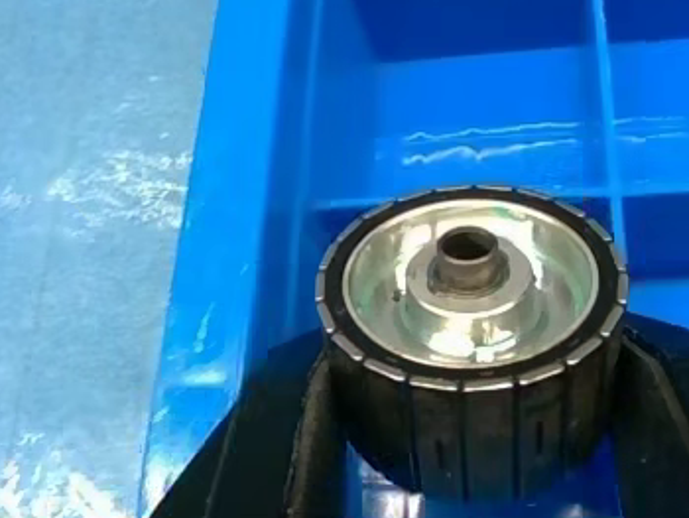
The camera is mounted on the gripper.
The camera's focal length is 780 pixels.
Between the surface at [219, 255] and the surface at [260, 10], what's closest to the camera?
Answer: The surface at [219, 255].
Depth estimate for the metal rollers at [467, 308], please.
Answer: 94 millimeters.
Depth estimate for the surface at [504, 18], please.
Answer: 166 millimeters.
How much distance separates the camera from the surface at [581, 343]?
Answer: 88 millimeters.
